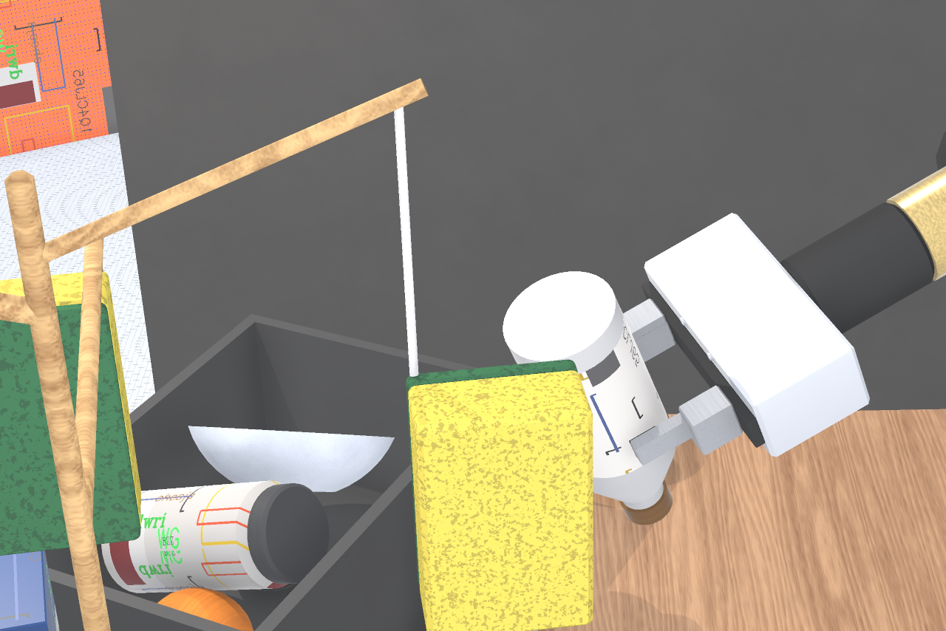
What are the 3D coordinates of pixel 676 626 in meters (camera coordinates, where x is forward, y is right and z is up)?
(1.146, 0.128, -0.196)

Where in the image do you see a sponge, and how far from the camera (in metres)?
(502, 496), 0.573 metres

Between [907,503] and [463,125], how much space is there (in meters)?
0.51

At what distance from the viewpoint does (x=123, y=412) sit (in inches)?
29.40

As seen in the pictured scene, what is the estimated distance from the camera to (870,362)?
164.3 cm

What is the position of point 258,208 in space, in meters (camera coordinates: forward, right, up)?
(1.577, -0.186, 0.093)

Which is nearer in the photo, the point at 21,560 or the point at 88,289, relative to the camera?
the point at 88,289

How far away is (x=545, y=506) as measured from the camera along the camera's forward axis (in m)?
0.58

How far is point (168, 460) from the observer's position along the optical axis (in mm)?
1195

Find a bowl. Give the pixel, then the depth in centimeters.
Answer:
[290, 456], 111.0 centimeters

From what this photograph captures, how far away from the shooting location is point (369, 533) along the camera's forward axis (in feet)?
3.44

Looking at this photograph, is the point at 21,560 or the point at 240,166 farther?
the point at 21,560

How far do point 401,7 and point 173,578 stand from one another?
0.58 meters

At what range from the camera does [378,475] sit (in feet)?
4.17

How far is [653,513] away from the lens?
1.07 m

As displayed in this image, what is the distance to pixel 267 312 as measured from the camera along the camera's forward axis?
1.63 meters

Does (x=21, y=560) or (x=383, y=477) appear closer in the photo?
(x=21, y=560)

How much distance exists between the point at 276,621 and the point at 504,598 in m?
0.41

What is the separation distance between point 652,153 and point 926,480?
40.6 centimetres
